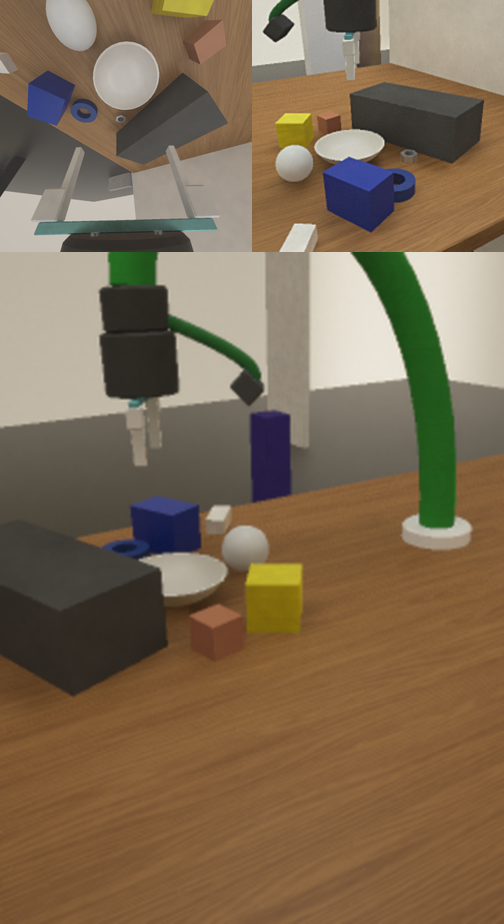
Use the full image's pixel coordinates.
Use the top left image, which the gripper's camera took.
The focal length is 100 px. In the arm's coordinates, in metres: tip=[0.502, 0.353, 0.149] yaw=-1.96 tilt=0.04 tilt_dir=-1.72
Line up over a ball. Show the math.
Ball: at (72, 23)
Spot straight below the gripper: (121, 86)
Error right in the picture ≈ -0.052 m
Error up in the picture ≈ 0.097 m
Picture right, in the arm's axes = (cos(yaw), sin(yaw)) = (cos(-1.96), sin(-1.96)) = (-0.379, -0.925)
Picture up, in the arm's axes = (-sin(yaw), cos(yaw)) = (0.925, -0.379)
Move = error right × picture right + error up × picture up = -0.052 × (-0.379, -0.925) + 0.097 × (0.925, -0.379) = (0.109, 0.011) m
Goal = tip + move = (0.502, 0.353) + (0.109, 0.011) = (0.611, 0.364) m
Length of the move = √(0.109² + 0.011²) = 0.110 m
Lined up to begin with (within 0.02 m)? 0.110 ≥ 0.02, so no
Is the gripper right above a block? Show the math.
Block: at (48, 97)
Spot straight below the gripper: (121, 86)
Error right in the picture ≈ -0.123 m
Error up in the picture ≈ 0.009 m, ignoring height (the point only appears below the landing spot because of the viewpoint)
Picture right, in the arm's axes = (cos(yaw), sin(yaw)) = (cos(-1.96), sin(-1.96)) = (-0.379, -0.925)
Picture up, in the arm's axes = (-sin(yaw), cos(yaw)) = (0.925, -0.379)
Move = error right × picture right + error up × picture up = -0.123 × (-0.379, -0.925) + 0.009 × (0.925, -0.379) = (0.055, 0.110) m
Goal = tip + move = (0.502, 0.353) + (0.055, 0.110) = (0.557, 0.463) m
Length of the move = √(0.055² + 0.110²) = 0.123 m
Lined up (within 0.02 m)? 0.123 ≥ 0.02, so no
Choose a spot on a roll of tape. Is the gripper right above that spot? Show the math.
Roll of tape: at (85, 105)
Spot straight below the gripper: (121, 86)
Error right in the picture ≈ -0.084 m
Error up in the picture ≈ -0.035 m
Picture right, in the arm's axes = (cos(yaw), sin(yaw)) = (cos(-1.96), sin(-1.96)) = (-0.379, -0.925)
Picture up, in the arm's axes = (-sin(yaw), cos(yaw)) = (0.925, -0.379)
Move = error right × picture right + error up × picture up = -0.084 × (-0.379, -0.925) + (-0.035) × (0.925, -0.379) = (-0.001, 0.091) m
Goal = tip + move = (0.502, 0.353) + (-0.001, 0.091) = (0.501, 0.444) m
Length of the move = √((-0.001)² + 0.091²) = 0.091 m
Lined up (within 0.02 m)? 0.091 ≥ 0.02, so no
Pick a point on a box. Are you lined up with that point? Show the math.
Box: at (169, 122)
Spot straight below the gripper: (121, 86)
Error right in the picture ≈ 0.089 m
Error up in the picture ≈ -0.036 m
Picture right, in the arm's axes = (cos(yaw), sin(yaw)) = (cos(-1.96), sin(-1.96)) = (-0.379, -0.925)
Picture up, in the arm's axes = (-sin(yaw), cos(yaw)) = (0.925, -0.379)
Move = error right × picture right + error up × picture up = 0.089 × (-0.379, -0.925) + (-0.036) × (0.925, -0.379) = (-0.067, -0.069) m
Goal = tip + move = (0.502, 0.353) + (-0.067, -0.069) = (0.435, 0.284) m
Length of the move = √((-0.067)² + (-0.069)²) = 0.096 m
Lined up (within 0.02 m)? 0.096 ≥ 0.02, so no
